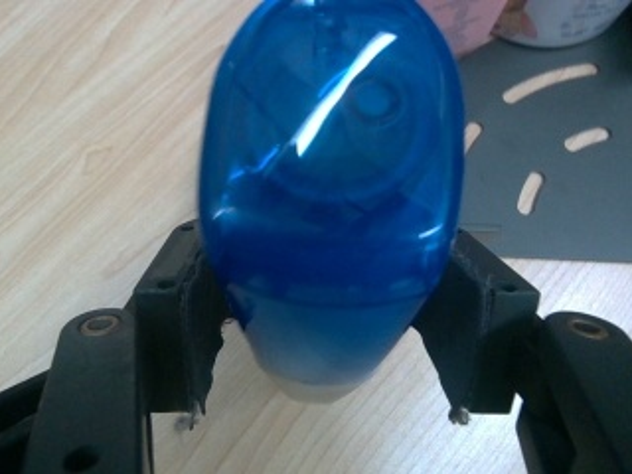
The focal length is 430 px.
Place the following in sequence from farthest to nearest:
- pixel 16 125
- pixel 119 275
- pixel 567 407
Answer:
pixel 16 125
pixel 119 275
pixel 567 407

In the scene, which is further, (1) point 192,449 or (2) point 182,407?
(1) point 192,449

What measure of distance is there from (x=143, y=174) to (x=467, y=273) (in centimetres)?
19.5

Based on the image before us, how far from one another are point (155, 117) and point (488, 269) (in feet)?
0.702

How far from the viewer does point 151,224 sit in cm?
22.1

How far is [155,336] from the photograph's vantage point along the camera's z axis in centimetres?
7.4

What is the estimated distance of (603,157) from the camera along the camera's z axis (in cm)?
23.5

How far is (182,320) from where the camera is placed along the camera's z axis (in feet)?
0.242

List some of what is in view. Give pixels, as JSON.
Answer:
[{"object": "clear blue cap", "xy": [332, 168]}]

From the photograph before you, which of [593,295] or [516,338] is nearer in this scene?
[516,338]

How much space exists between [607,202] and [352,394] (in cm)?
15.9

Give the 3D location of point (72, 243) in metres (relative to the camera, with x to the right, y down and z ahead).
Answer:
(-0.130, 0.004, 0.217)

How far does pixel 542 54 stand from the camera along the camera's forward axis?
0.254 meters

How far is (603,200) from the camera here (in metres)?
0.227

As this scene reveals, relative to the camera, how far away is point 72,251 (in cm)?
21.6

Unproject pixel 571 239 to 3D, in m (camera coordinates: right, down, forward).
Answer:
(0.124, 0.001, 0.221)

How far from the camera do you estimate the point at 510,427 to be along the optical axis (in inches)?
7.70

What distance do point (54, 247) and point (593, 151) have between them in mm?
288
